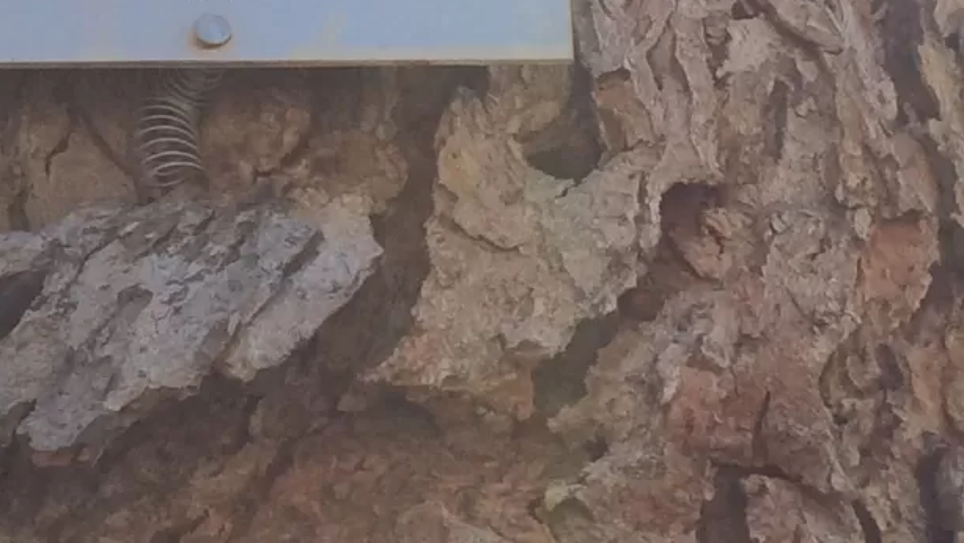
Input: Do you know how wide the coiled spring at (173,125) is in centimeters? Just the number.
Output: 1.4
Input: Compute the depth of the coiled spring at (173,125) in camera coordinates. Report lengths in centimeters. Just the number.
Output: 53.9
